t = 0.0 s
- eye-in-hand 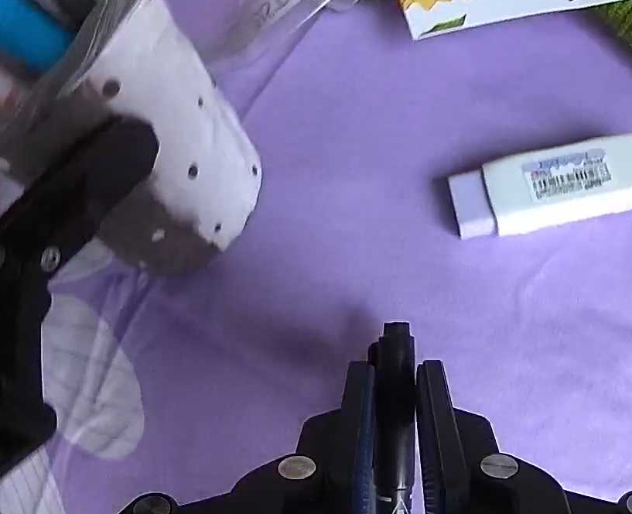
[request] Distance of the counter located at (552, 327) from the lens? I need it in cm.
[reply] 13.4
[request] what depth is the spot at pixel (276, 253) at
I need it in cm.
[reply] 16.6
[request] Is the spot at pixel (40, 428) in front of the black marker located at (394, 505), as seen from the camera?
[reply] yep
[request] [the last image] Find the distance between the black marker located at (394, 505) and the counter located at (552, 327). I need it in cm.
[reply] 7.3
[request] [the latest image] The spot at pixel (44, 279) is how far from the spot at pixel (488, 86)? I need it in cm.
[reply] 16.2
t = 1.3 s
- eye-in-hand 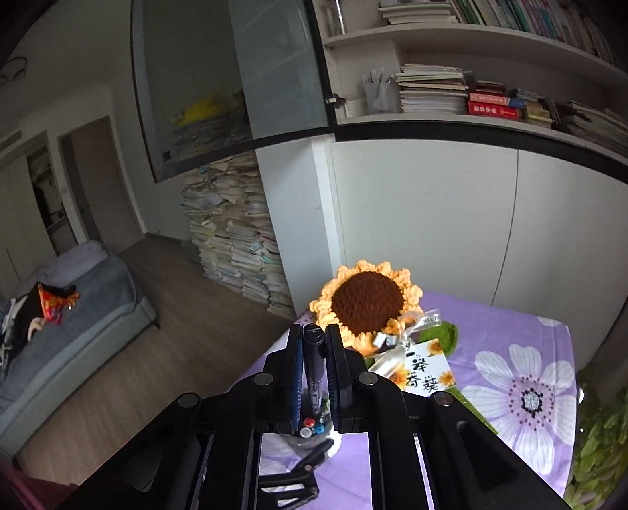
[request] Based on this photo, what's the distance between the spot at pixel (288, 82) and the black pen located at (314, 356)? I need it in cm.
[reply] 61.6
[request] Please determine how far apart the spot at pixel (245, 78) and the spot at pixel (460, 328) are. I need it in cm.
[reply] 66.1
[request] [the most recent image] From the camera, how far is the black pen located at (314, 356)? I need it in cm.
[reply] 10.9
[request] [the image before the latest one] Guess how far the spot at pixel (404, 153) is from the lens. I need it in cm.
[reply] 16.6
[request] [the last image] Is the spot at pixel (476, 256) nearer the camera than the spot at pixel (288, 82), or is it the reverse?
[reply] spot at pixel (288, 82)
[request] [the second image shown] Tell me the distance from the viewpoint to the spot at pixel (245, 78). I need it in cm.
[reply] 41.3
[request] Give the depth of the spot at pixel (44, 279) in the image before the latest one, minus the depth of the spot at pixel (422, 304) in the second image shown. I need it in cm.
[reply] -37.9
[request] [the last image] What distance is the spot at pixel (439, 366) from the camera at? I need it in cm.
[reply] 30.4
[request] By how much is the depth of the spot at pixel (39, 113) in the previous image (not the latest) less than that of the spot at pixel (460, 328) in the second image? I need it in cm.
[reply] 30.3
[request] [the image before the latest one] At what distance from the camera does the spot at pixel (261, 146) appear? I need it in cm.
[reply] 18.3
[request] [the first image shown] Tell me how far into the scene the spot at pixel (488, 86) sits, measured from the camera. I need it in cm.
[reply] 16.7
